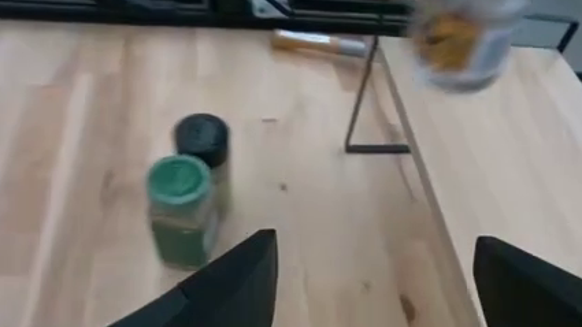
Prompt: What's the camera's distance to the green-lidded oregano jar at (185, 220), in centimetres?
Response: 32.1

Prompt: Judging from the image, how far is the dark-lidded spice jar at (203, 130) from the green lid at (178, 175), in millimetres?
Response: 48

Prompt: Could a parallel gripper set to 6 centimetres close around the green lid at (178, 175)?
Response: Yep.

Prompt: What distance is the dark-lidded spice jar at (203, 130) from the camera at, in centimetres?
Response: 35.1

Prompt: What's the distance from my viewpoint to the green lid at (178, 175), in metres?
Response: 0.320

